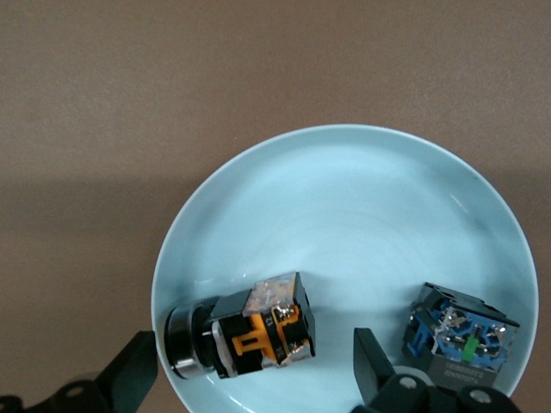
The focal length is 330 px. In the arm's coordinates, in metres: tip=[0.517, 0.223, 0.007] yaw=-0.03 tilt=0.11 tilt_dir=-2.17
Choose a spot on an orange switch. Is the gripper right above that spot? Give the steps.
Orange switch: pixel (244, 337)
Spot straight below the gripper: (257, 336)
Gap right in the image: about -0.003 m
Gap up in the image: about 0.010 m
Image right, in the arm's axes = (cos(yaw), sin(yaw)) = (cos(-0.03), sin(-0.03)) = (1.000, -0.030)
Image up, in the arm's axes = (-sin(yaw), cos(yaw)) = (0.030, 1.000)
Move = gap right * image right + gap up * image up = -0.003 * (1.000, -0.030) + 0.010 * (0.030, 1.000) = (-0.003, 0.010) m
Target = tip + move = (0.517, 0.223) + (-0.003, 0.010) = (0.514, 0.233) m
Distance to move = sqrt((-0.003)^2 + 0.010^2) = 0.010 m
Lined up (within 0.02 m)? 0.010 < 0.02, so yes
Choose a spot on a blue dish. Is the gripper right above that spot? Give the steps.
Blue dish: pixel (344, 171)
Spot straight below the gripper: (257, 336)
Gap right in the image: about 0.044 m
Gap up in the image: about 0.079 m
Image right, in the arm's axes = (cos(yaw), sin(yaw)) = (cos(-0.03), sin(-0.03)) = (1.000, -0.030)
Image up, in the arm's axes = (-sin(yaw), cos(yaw)) = (0.030, 1.000)
Move = gap right * image right + gap up * image up = 0.044 * (1.000, -0.030) + 0.079 * (0.030, 1.000) = (0.046, 0.078) m
Target = tip + move = (0.517, 0.223) + (0.046, 0.078) = (0.563, 0.301) m
Distance to move = sqrt(0.046^2 + 0.078^2) = 0.091 m
Lined up (within 0.02 m)? 0.091 >= 0.02, so no
